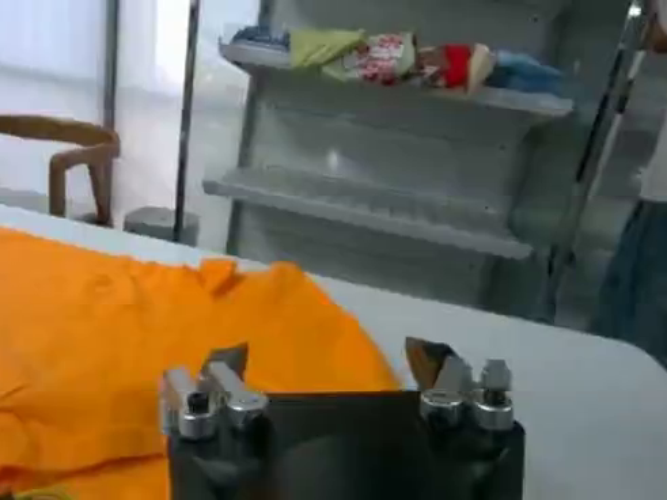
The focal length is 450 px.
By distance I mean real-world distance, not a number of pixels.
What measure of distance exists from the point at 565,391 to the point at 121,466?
342mm

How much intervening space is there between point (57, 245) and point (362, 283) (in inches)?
47.76

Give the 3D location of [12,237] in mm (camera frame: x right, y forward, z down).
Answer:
(-352, 480, -14)

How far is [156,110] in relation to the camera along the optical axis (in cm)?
184.8

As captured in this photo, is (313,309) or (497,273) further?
(497,273)

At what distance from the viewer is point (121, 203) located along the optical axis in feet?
6.531

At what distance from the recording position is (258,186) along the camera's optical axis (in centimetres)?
130.5

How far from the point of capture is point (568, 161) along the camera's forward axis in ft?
4.367

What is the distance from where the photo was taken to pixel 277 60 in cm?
115.2

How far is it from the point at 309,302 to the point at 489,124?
1195 mm

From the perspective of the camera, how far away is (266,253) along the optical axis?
65.33 inches

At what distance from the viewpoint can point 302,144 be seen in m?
1.558

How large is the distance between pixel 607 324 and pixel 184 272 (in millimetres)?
966

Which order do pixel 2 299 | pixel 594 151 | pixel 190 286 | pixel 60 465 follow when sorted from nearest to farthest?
pixel 60 465, pixel 2 299, pixel 190 286, pixel 594 151

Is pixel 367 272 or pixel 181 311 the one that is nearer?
pixel 181 311

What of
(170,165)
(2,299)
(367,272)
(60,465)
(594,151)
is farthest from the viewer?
(170,165)

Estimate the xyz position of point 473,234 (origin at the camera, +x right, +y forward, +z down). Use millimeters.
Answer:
(371, 1206, -41)

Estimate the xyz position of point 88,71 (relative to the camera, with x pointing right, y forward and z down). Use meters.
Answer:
(-1.029, 1.861, -0.750)

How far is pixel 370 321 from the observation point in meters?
0.443

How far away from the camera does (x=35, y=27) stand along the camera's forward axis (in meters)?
1.847

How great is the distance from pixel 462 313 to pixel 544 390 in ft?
0.457

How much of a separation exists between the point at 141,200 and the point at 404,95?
1.222m

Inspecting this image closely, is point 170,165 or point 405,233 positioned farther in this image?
point 170,165
